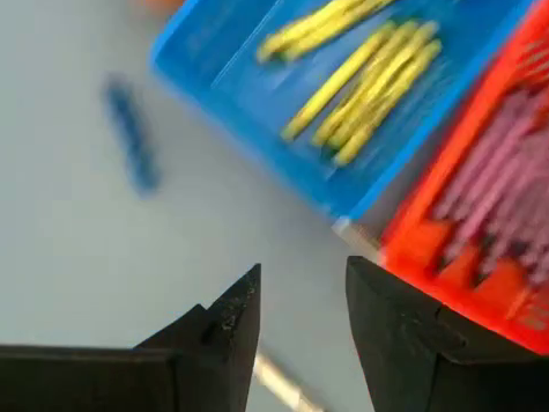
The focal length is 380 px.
* **viewer distance to the spot at pixel <482, 51>:** 6.2 inches.
* **estimated 3D distance, the spot at pixel <505, 167> to the loose crayon seen at <284, 384>:** 6.8 inches.
* **range to the spot at pixel <126, 41>:** 8.2 inches.
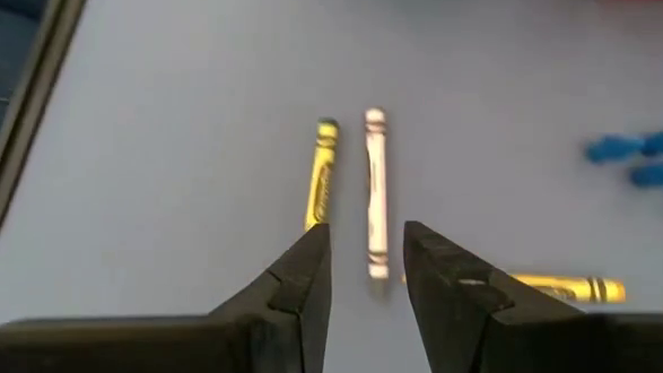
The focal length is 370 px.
* **viewer distance to the white crayon seen at <375, 193>:** 6.6 inches.
* **estimated 3D distance, the white crayon seen at <375, 193> to the yellow crayon seen at <320, 173>:** 1.1 inches.
* **range to the yellow crayon seen at <320, 173>:** 6.8 inches.
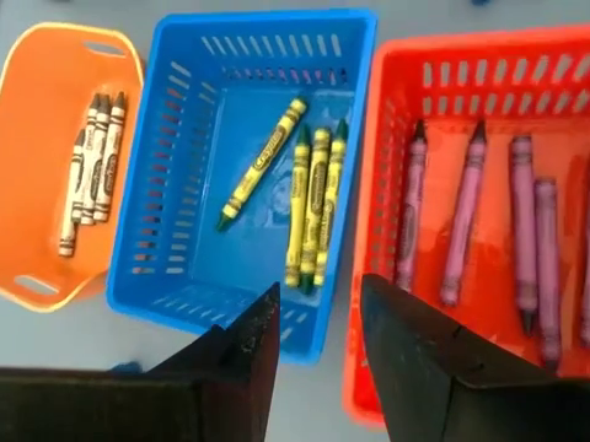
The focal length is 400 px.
* **viewer distance to the spot at pixel <343, 147>:** 8.4 inches.
* **estimated 3D distance, the orange tray seen at <38, 184> to the spot at pixel <343, 147>:** 8.2 inches.
* **range to the orange tray seen at <38, 184>:** 10.3 inches.
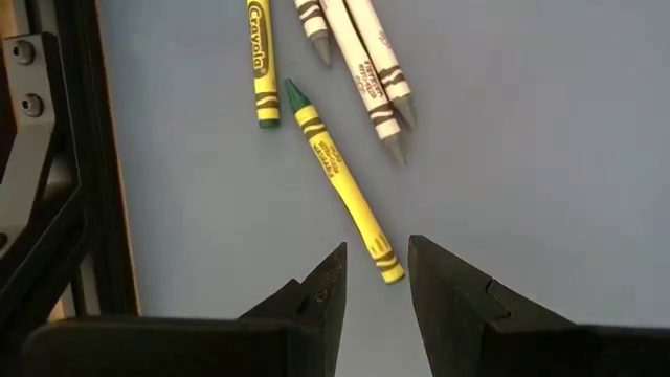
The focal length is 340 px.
* **viewer distance to the spot at pixel <623, 215>:** 5.0 inches.
* **estimated 3D distance, the spot at pixel <506, 16> to the yellow crayon seen at <340, 189>:** 3.5 inches.
* **range to the yellow crayon seen at <340, 189>:** 5.5 inches.
